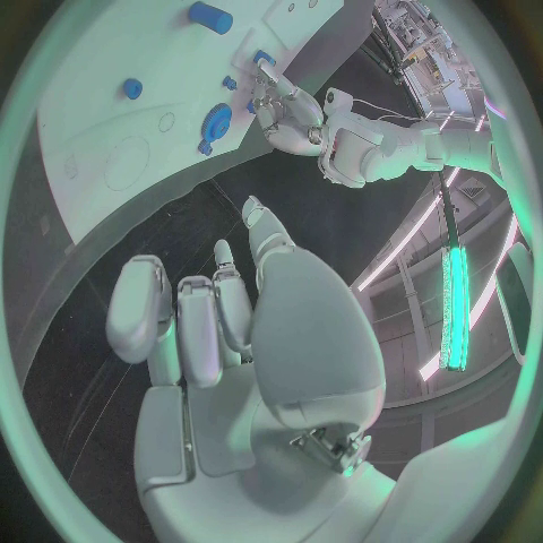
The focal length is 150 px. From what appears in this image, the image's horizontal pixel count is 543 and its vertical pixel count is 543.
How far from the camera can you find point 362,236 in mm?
1028

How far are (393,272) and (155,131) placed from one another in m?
3.058

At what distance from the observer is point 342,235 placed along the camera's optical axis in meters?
1.032

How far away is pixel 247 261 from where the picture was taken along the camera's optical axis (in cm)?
88.9

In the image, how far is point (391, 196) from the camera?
884mm

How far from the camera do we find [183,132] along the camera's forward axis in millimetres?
168

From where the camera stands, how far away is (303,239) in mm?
1051

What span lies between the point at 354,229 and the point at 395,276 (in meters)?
1.935

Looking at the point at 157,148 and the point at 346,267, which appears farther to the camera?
the point at 346,267

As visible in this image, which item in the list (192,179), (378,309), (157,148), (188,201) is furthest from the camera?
(378,309)

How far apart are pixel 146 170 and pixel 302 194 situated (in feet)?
2.955

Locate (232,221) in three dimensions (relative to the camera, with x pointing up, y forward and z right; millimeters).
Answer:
(235, 861, -199)

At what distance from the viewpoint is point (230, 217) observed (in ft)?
2.798

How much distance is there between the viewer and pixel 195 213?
28.52 inches

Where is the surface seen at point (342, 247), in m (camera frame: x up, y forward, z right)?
(0.146, 1.070, 0.579)

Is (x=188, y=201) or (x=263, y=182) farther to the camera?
(x=263, y=182)

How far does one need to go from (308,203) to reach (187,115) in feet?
2.947

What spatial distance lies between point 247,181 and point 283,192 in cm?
23.5

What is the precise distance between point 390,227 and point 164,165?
1.452 meters

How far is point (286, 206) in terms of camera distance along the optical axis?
0.953 metres

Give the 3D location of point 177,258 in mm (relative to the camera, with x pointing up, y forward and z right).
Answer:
(50, 673, -441)

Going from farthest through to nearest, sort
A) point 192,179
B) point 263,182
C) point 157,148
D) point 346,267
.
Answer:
point 346,267 → point 263,182 → point 192,179 → point 157,148

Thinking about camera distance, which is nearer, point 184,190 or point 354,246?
point 184,190
